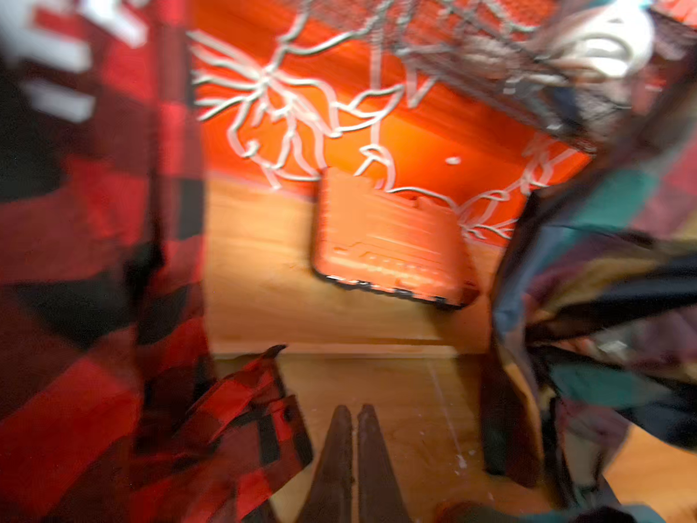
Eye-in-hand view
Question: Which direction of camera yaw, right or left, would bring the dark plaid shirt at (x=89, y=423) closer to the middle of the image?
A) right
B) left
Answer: B

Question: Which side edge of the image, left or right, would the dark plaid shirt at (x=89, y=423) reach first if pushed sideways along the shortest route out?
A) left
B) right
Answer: A

